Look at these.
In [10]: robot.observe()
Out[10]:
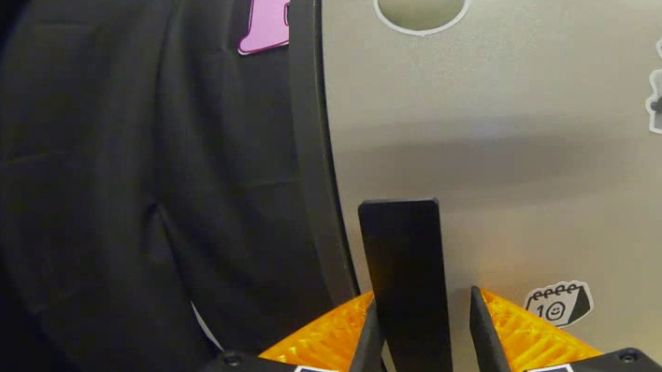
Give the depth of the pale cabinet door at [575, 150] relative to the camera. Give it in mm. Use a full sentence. The z-distance from the camera to the pale cabinet door at [575, 150] is 99 mm.
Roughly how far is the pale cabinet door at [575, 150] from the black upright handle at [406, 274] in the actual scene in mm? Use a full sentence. The straight-line distance between the pale cabinet door at [575, 150] and the black upright handle at [406, 274] is 99 mm.
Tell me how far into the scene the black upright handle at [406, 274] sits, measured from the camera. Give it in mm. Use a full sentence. Measured from the camera, the black upright handle at [406, 274] is 117 mm away.
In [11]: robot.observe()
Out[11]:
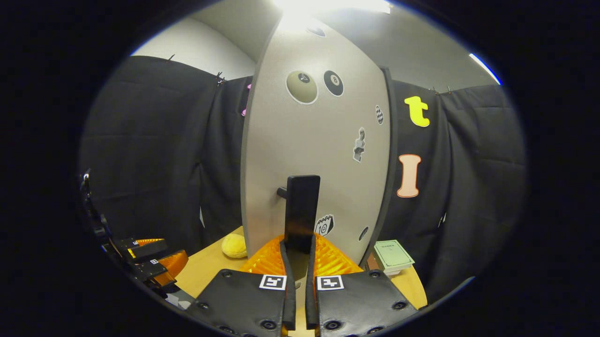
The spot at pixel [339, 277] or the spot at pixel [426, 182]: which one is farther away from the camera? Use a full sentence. Of the spot at pixel [339, 277] and the spot at pixel [426, 182], the camera is farther from the spot at pixel [426, 182].
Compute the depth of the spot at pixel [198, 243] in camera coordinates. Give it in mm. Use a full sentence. The distance between the lens and the spot at pixel [198, 243] is 789 mm.
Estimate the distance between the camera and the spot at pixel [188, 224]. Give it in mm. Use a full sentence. Seen from the camera, the spot at pixel [188, 224] lies at a depth of 741 mm.
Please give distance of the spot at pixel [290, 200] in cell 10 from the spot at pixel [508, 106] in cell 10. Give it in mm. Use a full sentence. The actual distance between the spot at pixel [290, 200] in cell 10 and the spot at pixel [508, 106] in cell 10 is close to 611 mm.
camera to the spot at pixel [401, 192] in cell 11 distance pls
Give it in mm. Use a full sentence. Relative to the camera, the spot at pixel [401, 192] in cell 11 sits at a depth of 698 mm.
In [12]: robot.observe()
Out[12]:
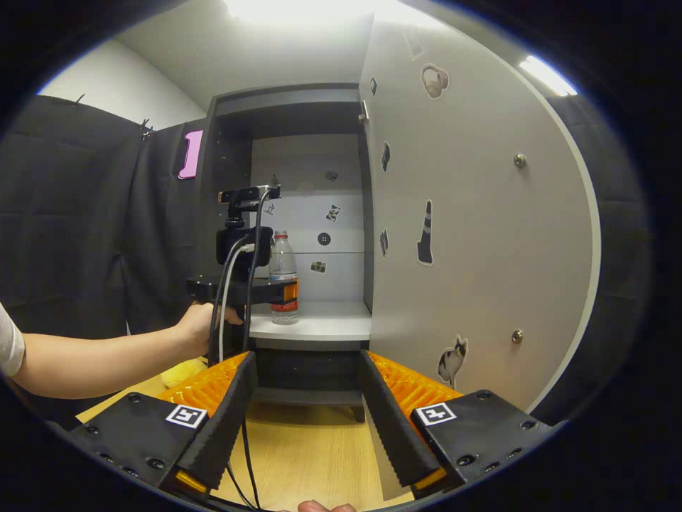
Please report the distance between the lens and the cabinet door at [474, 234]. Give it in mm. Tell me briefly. The depth of the cabinet door at [474, 234] is 129 mm.
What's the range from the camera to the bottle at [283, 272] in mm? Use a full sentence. From the lens, the bottle at [283, 272] is about 565 mm away.
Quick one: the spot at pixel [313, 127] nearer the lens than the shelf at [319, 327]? No
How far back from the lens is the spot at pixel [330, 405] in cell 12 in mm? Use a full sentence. From the lens, the spot at pixel [330, 405] in cell 12 is about 423 mm away.
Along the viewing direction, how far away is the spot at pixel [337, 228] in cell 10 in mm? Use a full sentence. The depth at the spot at pixel [337, 228] in cell 10 is 144 mm.
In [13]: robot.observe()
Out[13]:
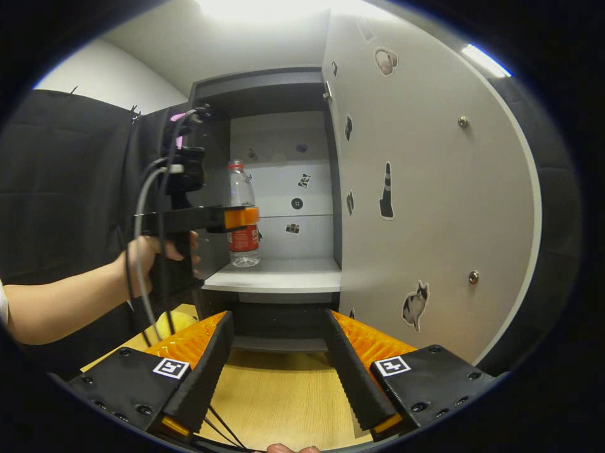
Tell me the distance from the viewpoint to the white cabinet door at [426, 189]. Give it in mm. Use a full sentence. Looking through the camera, the white cabinet door at [426, 189] is about 127 mm away.
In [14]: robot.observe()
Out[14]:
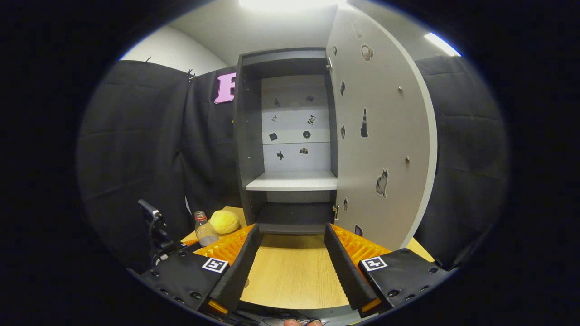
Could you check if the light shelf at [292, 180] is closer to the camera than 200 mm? No
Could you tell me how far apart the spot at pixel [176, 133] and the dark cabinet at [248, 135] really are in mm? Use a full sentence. From the spot at pixel [176, 133] to the dark cabinet at [248, 135] it is 647 mm.
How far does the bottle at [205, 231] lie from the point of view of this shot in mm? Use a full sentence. The bottle at [205, 231] appears at a camera distance of 350 mm.
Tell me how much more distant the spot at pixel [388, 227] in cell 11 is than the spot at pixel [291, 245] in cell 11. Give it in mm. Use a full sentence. Subtracting the depth of the spot at pixel [291, 245] in cell 11 from that of the spot at pixel [388, 227] in cell 11 gives 611 mm.
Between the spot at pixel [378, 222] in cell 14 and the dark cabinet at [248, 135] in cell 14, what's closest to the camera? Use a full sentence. Of the two, the spot at pixel [378, 222] in cell 14 and the dark cabinet at [248, 135] in cell 14, the one nearest the camera is the spot at pixel [378, 222] in cell 14.
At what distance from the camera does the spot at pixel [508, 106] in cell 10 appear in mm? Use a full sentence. Relative to the camera, the spot at pixel [508, 106] in cell 10 sits at a depth of 106 mm.
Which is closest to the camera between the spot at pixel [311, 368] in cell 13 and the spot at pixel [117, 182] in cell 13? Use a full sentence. Between the spot at pixel [311, 368] in cell 13 and the spot at pixel [117, 182] in cell 13, the one more in the foreground is the spot at pixel [311, 368] in cell 13.
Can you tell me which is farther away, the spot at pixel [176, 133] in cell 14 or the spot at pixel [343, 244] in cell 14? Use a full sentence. Comparing the spot at pixel [176, 133] in cell 14 with the spot at pixel [343, 244] in cell 14, the object at greater depth is the spot at pixel [176, 133] in cell 14.
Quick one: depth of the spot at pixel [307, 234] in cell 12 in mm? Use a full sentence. The spot at pixel [307, 234] in cell 12 appears at a camera distance of 658 mm.
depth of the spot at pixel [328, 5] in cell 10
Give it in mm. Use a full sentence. The spot at pixel [328, 5] in cell 10 lies at roughly 122 mm from the camera.
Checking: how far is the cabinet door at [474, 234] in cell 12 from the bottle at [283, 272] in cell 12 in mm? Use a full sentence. The real-world distance between the cabinet door at [474, 234] in cell 12 and the bottle at [283, 272] in cell 12 is approximately 498 mm.
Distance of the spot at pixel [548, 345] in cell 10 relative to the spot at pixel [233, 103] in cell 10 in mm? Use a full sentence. The segment joining the spot at pixel [233, 103] in cell 10 and the spot at pixel [548, 345] in cell 10 has a length of 775 mm.
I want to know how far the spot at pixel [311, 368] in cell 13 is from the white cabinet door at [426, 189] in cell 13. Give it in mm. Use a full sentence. Measured in 3D, the distance from the spot at pixel [311, 368] in cell 13 to the white cabinet door at [426, 189] in cell 13 is 599 mm.
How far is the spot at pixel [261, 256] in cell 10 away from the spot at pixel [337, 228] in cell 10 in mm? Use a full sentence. The distance from the spot at pixel [261, 256] in cell 10 to the spot at pixel [337, 228] in cell 10 is 623 mm.
